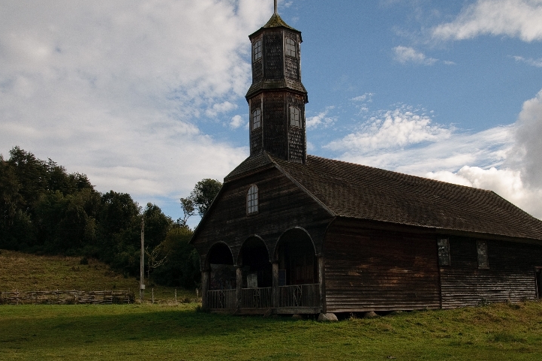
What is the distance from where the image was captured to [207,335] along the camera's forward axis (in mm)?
21241

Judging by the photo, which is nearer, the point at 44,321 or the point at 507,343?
the point at 507,343

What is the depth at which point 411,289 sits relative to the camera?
26.3 m

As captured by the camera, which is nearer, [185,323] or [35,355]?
[35,355]

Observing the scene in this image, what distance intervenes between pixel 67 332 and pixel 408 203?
17032mm

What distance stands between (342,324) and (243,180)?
31.3 feet

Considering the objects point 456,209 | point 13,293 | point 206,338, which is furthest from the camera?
point 13,293

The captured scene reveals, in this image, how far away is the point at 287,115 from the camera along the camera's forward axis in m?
29.2

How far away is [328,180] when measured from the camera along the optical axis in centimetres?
2784

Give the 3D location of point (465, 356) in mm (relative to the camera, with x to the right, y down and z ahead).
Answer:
(5128, 4670, 15509)

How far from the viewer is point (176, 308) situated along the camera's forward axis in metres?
36.7

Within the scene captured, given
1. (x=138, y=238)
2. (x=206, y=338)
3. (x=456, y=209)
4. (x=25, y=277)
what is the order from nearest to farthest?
(x=206, y=338) < (x=456, y=209) < (x=25, y=277) < (x=138, y=238)

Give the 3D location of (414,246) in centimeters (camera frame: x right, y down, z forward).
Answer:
(653, 303, 2685)

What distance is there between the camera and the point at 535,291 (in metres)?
33.0

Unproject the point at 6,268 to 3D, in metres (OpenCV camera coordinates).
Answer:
(-28.63, 9.49, 61.45)

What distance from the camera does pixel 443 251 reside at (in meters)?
28.2

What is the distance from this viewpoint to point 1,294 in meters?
39.8

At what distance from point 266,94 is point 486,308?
14.6 meters

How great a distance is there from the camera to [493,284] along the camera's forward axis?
99.5ft

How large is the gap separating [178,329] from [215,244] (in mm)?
7378

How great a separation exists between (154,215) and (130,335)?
54.3 m

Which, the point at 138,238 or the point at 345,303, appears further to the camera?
the point at 138,238

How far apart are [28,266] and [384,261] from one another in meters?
50.5
